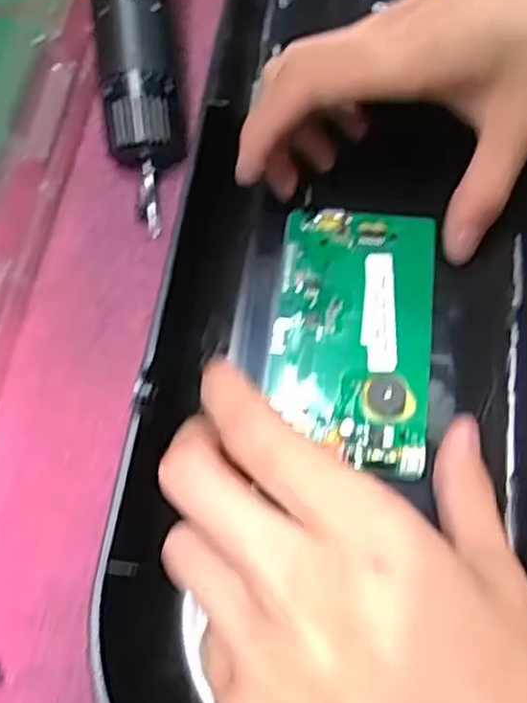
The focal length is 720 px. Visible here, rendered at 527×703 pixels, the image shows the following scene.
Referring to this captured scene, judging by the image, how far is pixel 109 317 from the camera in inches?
11.86

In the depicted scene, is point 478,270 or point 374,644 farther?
point 478,270

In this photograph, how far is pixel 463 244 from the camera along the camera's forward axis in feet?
0.91

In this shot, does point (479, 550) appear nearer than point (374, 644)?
No

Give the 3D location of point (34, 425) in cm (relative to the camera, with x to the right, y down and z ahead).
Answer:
(-8.3, 2.7, 28.6)

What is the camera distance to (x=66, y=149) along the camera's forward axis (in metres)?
0.33

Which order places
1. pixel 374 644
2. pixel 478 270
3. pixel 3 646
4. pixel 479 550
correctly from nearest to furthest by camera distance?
pixel 374 644
pixel 479 550
pixel 3 646
pixel 478 270

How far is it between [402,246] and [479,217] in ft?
0.11

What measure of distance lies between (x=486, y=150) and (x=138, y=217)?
0.15m

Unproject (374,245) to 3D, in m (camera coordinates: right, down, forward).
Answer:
(0.046, -0.043, 0.287)

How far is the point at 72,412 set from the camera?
0.29 metres

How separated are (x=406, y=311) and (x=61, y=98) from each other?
0.600 ft

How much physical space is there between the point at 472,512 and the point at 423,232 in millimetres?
125

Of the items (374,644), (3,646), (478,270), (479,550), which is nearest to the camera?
(374,644)

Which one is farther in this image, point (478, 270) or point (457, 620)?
point (478, 270)

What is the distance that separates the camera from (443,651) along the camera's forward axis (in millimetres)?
166

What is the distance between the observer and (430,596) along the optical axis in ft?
0.56

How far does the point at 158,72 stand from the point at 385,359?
0.15 meters

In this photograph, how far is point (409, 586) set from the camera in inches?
6.80

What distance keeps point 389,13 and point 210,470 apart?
18.0cm

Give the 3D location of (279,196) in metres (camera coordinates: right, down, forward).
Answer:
(0.009, -0.064, 0.299)

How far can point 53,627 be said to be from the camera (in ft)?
0.84

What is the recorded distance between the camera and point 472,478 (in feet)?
0.71
